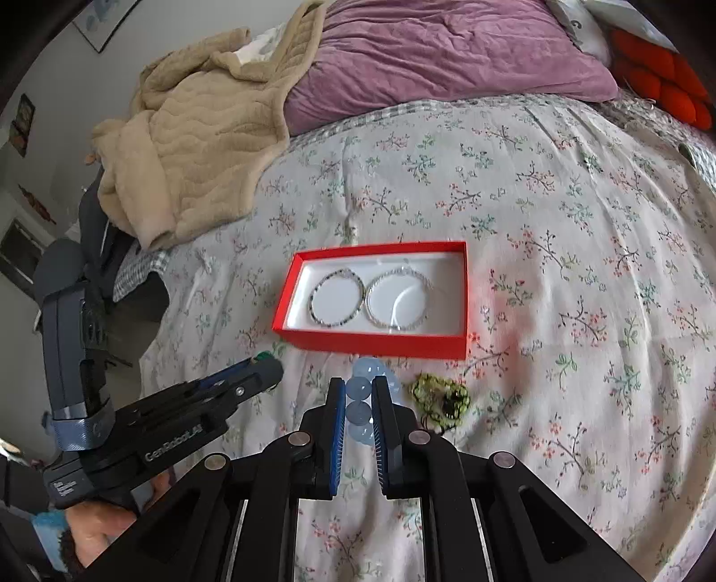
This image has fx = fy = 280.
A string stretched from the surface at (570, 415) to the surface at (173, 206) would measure 85 cm.
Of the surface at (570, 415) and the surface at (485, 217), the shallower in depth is the surface at (570, 415).
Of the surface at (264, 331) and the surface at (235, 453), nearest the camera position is the surface at (235, 453).
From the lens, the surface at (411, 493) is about 6 cm away.
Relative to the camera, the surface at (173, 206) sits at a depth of 56 cm.
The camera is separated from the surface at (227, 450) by 27 cm.
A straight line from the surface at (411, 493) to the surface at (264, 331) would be 30 cm long.
